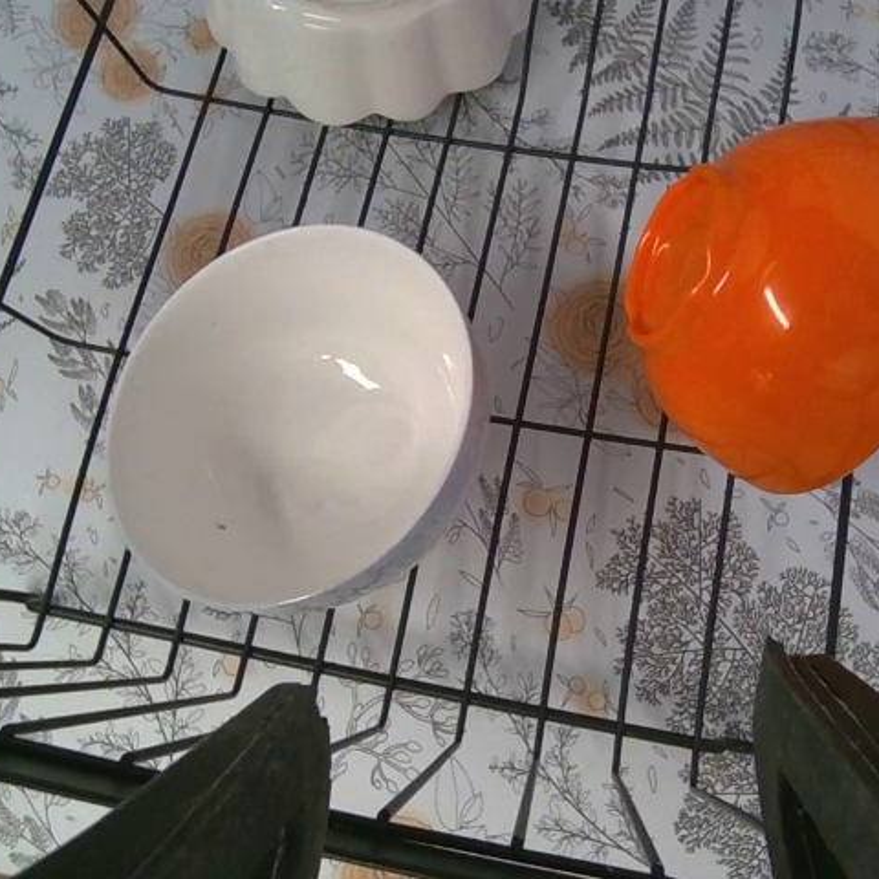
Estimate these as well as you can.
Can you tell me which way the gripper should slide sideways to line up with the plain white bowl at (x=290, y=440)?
Left
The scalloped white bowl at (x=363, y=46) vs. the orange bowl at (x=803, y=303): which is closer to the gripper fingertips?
The orange bowl
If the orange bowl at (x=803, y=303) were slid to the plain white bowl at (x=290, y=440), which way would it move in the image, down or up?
Down
